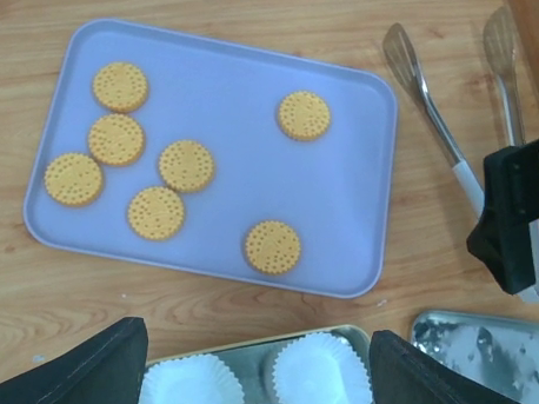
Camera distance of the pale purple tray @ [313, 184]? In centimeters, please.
46.3 centimeters
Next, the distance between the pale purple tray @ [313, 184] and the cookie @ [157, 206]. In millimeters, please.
142 millimeters
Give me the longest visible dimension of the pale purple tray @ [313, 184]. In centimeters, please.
31.2 centimeters
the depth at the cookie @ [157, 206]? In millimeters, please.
433 millimeters
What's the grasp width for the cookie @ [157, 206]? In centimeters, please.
4.7 centimeters
